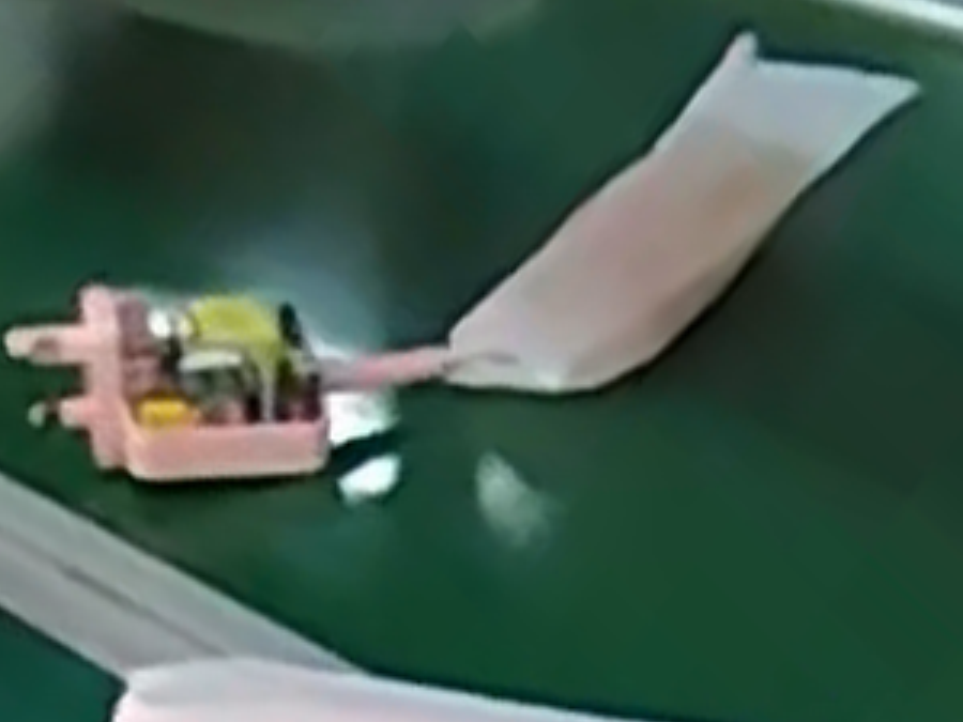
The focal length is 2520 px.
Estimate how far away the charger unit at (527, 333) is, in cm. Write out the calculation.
Opposite edges: (35, 419), (915, 82)
Physical size ≈ 29.1 cm
Apparent size = √((915 - 35)² + (419 - 82)²) = 942 px
Distance from the camera = focal length × physical size / apparent size = 2520 × 29.1 / 942 = 77.8 cm
